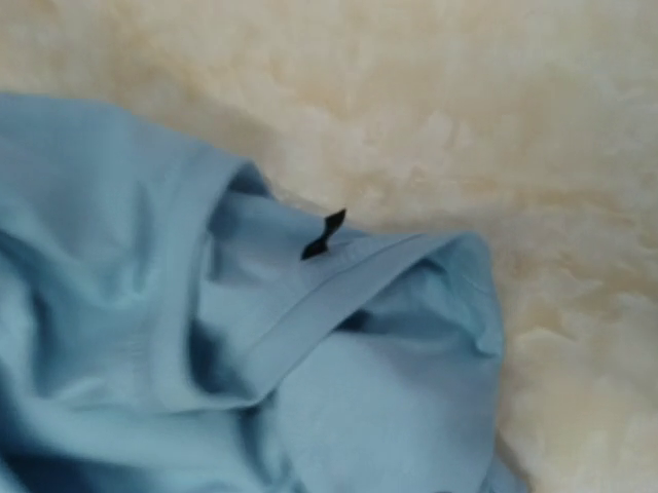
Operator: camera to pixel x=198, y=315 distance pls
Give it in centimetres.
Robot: 19.5 centimeters
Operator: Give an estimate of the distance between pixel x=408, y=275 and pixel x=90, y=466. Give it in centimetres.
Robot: 16.0 centimeters
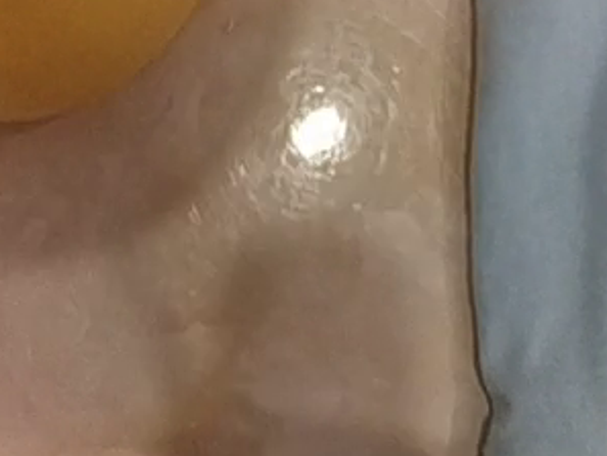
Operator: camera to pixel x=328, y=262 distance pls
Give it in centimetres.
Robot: 14.2 centimeters
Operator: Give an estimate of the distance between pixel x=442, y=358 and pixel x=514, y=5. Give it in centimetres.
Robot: 7.4 centimeters
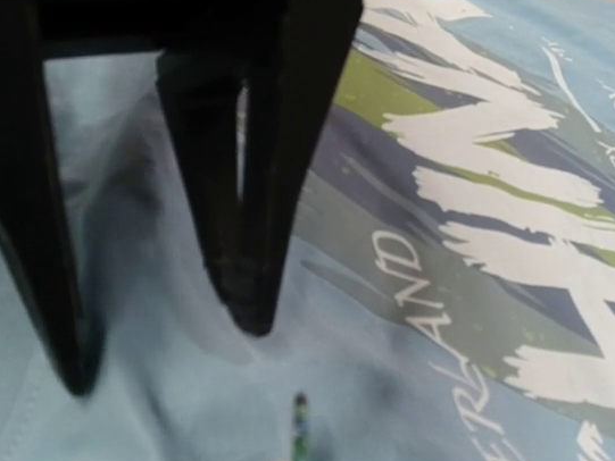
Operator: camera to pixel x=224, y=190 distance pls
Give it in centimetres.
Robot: 14.3 centimeters
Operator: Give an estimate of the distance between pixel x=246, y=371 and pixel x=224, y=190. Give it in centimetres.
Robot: 4.5 centimeters
